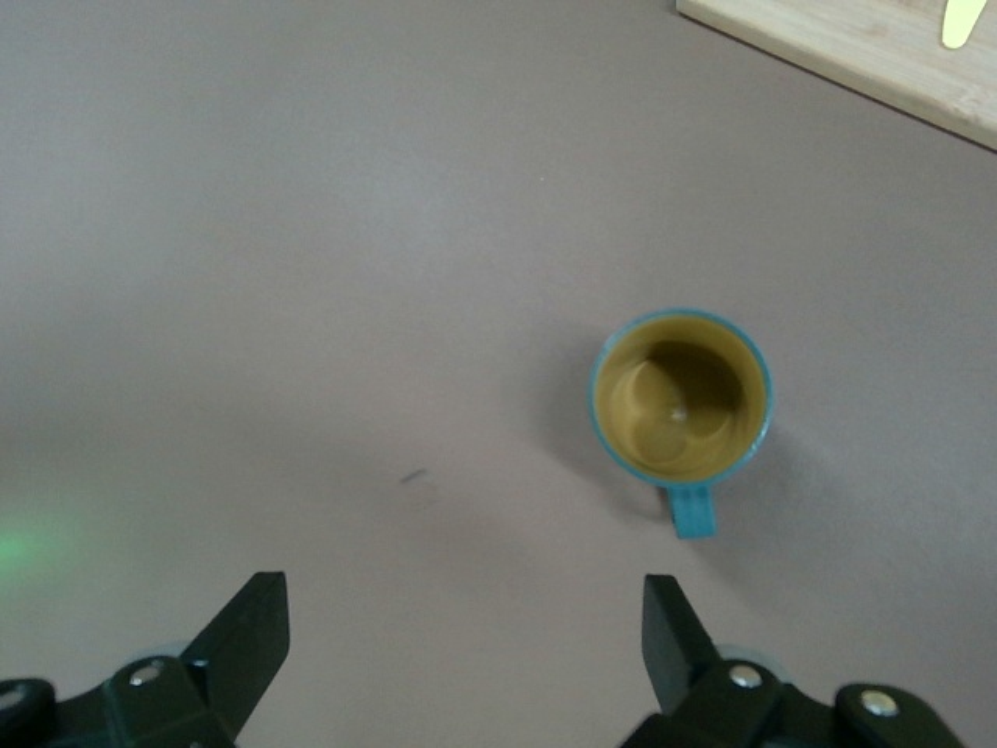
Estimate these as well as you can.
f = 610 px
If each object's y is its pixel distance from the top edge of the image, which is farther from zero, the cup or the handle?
the handle
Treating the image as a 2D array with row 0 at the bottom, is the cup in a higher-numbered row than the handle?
yes
